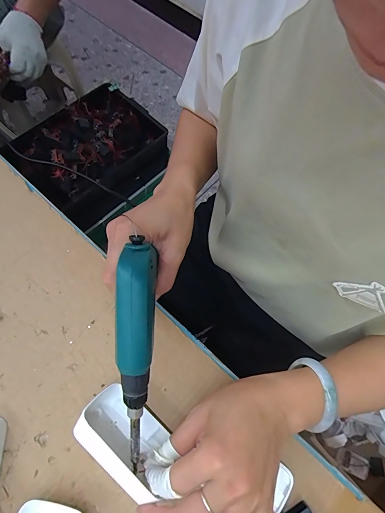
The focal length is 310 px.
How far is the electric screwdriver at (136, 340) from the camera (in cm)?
23.7
